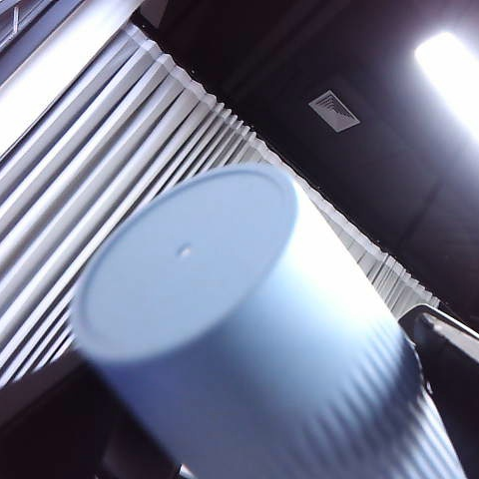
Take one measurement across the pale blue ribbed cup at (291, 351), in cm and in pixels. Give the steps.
Real span ≈ 6.0 cm
Endpoints: (161, 445), (375, 292)
Apparent span = √((375 − 161)² + (445 − 292)²) = 263 px
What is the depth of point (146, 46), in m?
2.919
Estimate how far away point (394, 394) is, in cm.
10.1
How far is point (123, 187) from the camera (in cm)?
290.5
